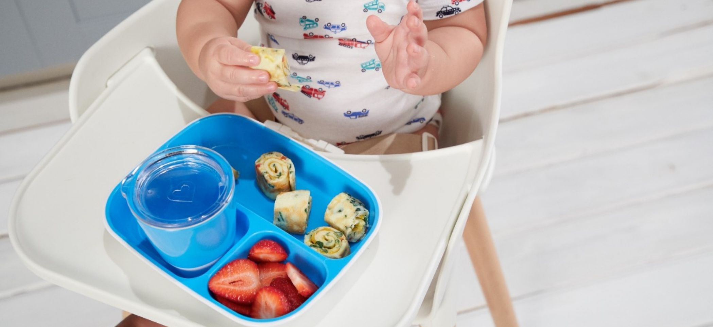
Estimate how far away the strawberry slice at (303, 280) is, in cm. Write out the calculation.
Edge pixels: (285, 265), (314, 293)
Physical size ≈ 3.4 cm
Size in the image = √((314 - 285)² + (293 - 265)²) = 40 px
Focal length ≈ 610 px
Depth = focal length × physical size / size in the image = 610 × 3.4 / 40 = 51.9 cm
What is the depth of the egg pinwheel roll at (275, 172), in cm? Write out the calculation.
Edge pixels: (274, 151), (274, 200)
Physical size ≈ 4.7 cm
Size in the image = 200 - 151 = 49 px
Depth = focal length × physical size / size in the image = 610 × 4.7 / 49 = 58.5 cm
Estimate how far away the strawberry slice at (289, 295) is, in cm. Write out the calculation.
Edge pixels: (275, 278), (299, 306)
Physical size ≈ 3.1 cm
Size in the image = √((299 - 275)² + (306 - 278)²) = 37 px
Depth = focal length × physical size / size in the image = 610 × 3.1 / 37 = 51.1 cm
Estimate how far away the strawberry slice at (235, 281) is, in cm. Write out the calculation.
Edge pixels: (208, 283), (260, 283)
Physical size ≈ 4.5 cm
Size in the image = 260 - 208 = 52 px
Depth = focal length × physical size / size in the image = 610 × 4.5 / 52 = 52.8 cm
